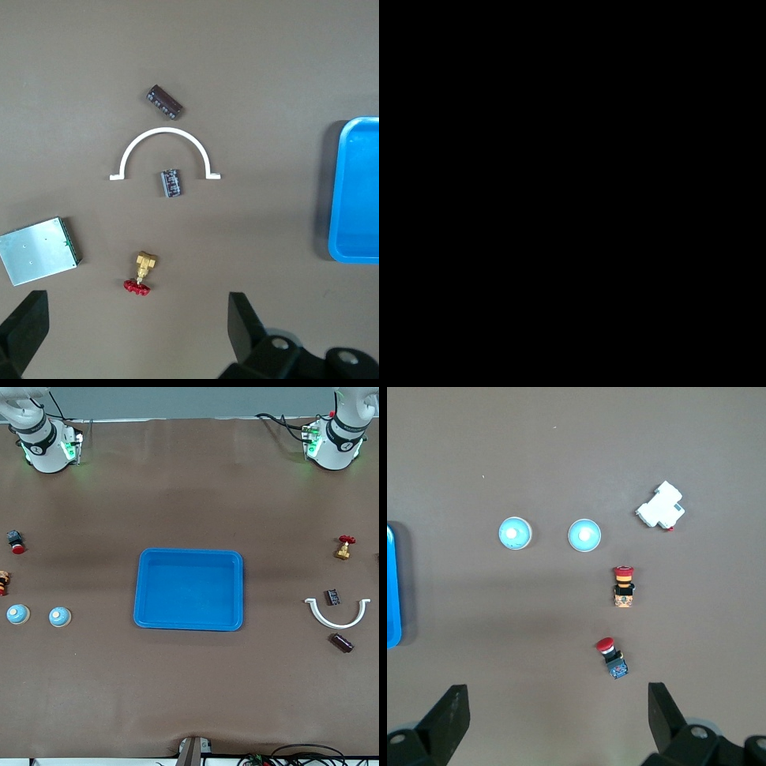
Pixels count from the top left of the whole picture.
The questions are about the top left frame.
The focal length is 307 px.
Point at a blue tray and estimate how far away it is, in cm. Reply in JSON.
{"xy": [369, 198], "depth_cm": 56.6}
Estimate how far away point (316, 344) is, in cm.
61.6
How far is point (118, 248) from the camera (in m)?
0.593
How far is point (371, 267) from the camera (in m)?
0.588
